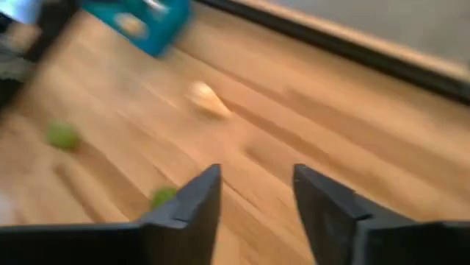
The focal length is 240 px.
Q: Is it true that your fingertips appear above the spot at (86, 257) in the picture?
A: Yes.
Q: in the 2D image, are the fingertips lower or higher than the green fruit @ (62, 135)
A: Lower.
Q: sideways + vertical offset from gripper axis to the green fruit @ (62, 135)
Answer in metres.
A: Left: 0.319m and down: 0.092m.
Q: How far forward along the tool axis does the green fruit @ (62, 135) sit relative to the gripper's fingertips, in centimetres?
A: 28.7cm.
